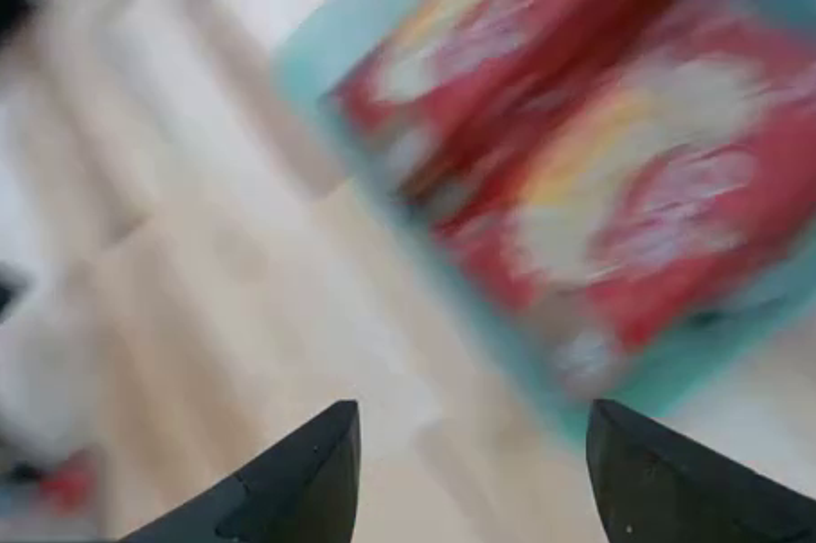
Fingertips: closer than 20 cm to the red popcorn bag at 719,135? yes
